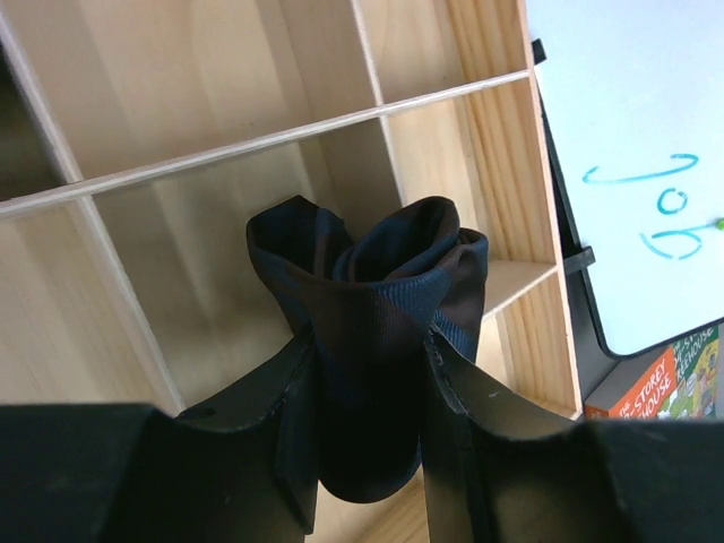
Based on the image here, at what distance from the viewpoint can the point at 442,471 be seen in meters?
0.088

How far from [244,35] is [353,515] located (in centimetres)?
24.0

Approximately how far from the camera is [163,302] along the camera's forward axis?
17.0 centimetres

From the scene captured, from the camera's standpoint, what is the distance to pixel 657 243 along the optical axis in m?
0.324

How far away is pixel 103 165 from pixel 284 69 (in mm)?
85

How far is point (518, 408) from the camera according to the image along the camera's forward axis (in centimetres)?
7.5

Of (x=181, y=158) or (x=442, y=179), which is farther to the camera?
(x=442, y=179)

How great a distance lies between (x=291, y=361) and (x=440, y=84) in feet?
0.672

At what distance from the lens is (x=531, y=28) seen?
0.845 feet

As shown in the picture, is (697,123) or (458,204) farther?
(697,123)

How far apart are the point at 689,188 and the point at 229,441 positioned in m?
0.363

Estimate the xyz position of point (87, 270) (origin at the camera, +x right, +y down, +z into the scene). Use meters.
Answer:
(-0.098, 0.000, 0.153)

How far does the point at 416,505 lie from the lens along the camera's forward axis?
26.2 centimetres

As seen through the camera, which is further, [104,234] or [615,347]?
[615,347]

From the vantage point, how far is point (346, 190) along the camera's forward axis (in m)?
0.205

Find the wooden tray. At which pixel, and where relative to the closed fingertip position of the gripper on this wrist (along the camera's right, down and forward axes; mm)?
[260,141], offset (-35, -61, -7)

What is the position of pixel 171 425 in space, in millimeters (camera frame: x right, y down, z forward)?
(-18, 14, 41)

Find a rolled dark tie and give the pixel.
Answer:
(373, 272)

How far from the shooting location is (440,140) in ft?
0.833
